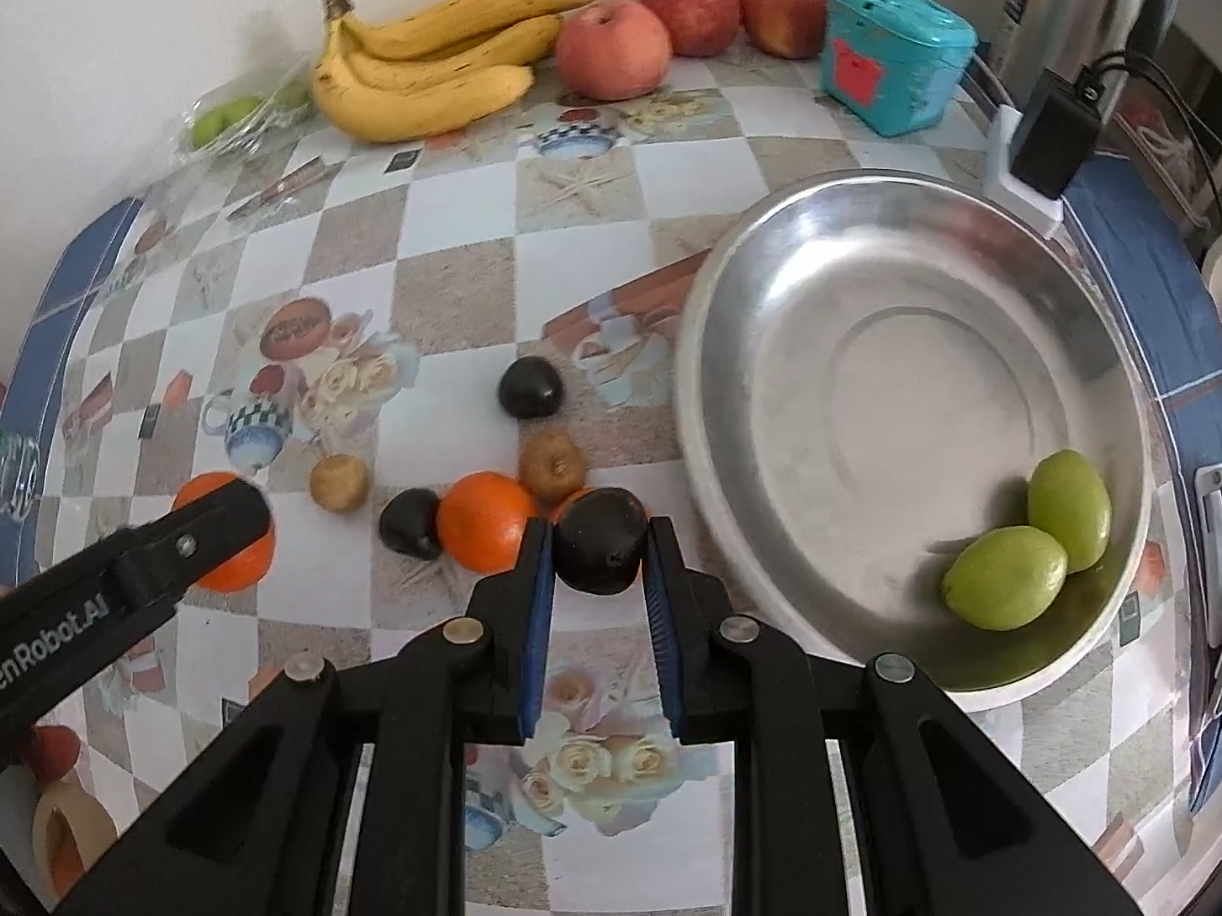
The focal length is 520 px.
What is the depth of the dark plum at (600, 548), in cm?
12.1
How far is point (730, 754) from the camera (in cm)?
14.8
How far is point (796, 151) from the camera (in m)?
0.256
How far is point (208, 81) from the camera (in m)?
0.331
